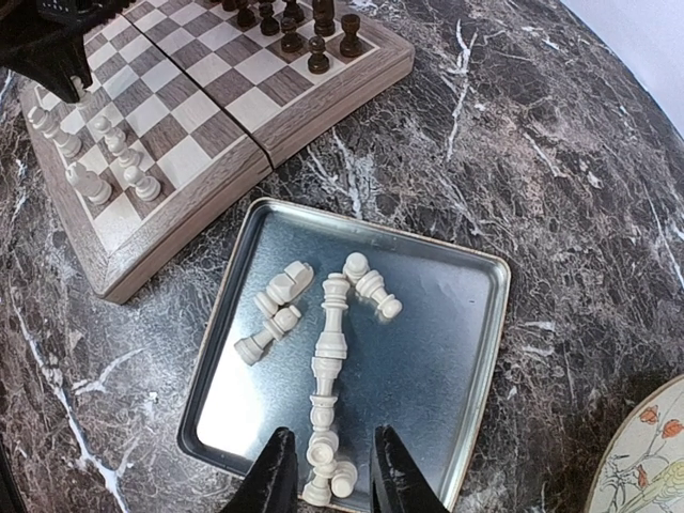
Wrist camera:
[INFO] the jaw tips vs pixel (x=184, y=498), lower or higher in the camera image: higher
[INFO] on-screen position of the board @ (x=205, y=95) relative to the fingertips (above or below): above
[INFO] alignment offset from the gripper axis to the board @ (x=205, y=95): left 9.3cm, up 9.0cm
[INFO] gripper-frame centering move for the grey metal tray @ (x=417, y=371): right 4.9cm, down 6.1cm
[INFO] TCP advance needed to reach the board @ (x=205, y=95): 20.3cm
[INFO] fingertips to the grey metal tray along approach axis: 9.4cm
